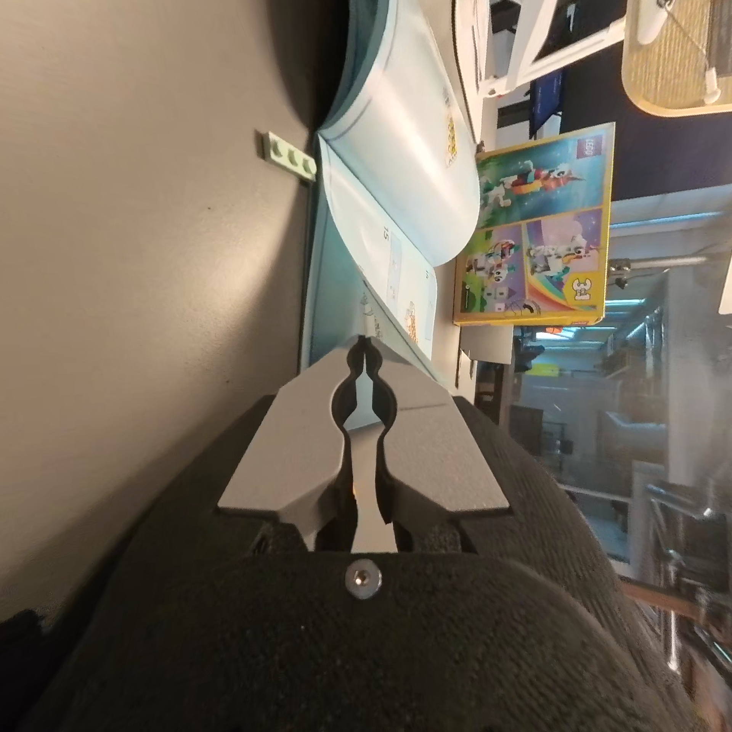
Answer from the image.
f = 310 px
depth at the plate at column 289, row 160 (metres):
0.109
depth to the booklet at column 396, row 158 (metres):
0.143
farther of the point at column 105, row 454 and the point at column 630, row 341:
point at column 630, row 341
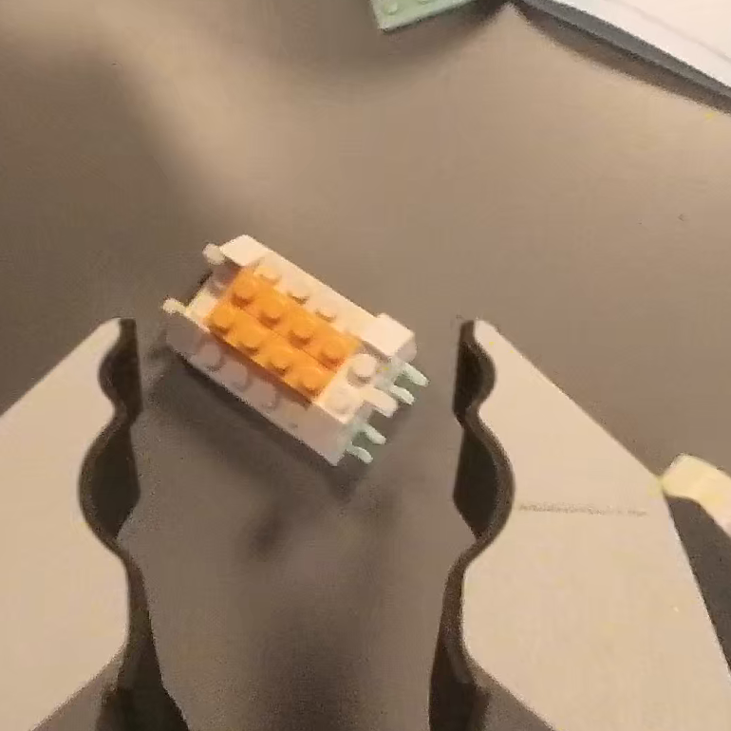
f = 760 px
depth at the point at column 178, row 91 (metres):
0.200
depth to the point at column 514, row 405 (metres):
0.110
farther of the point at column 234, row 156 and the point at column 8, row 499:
point at column 234, row 156
